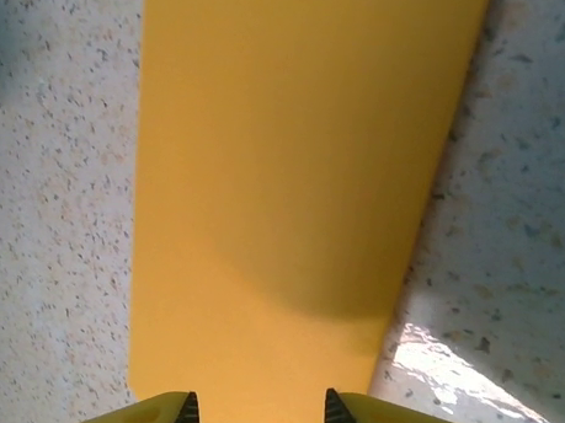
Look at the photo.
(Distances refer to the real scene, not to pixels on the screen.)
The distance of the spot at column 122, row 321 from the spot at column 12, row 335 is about 11.8 cm.
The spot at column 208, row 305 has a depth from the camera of 14.9 cm.
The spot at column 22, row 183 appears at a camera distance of 21.1 cm.
